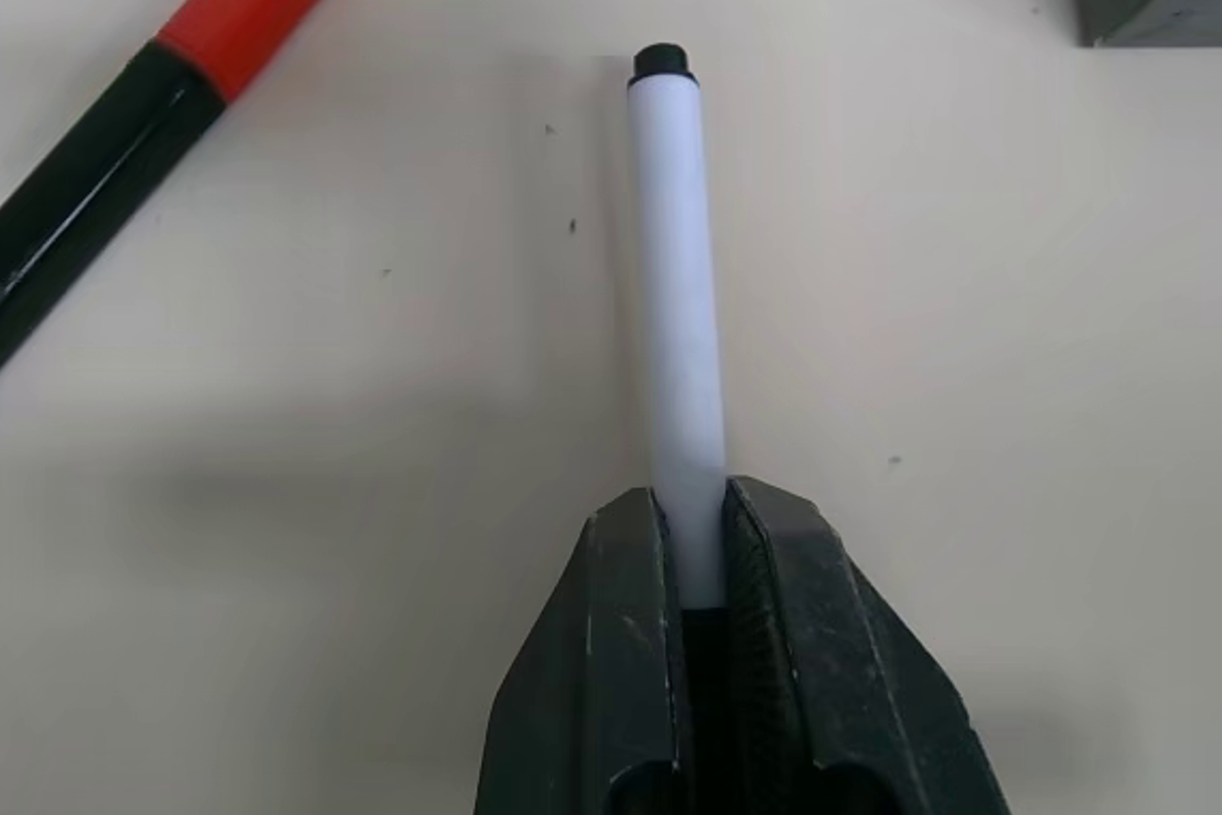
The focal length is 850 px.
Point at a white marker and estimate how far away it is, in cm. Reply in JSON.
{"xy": [664, 90], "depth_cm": 9.8}
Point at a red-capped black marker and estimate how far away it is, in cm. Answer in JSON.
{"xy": [193, 69], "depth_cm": 11.5}
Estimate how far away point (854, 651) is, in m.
0.07
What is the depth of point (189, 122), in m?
0.12
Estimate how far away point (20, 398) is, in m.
0.11
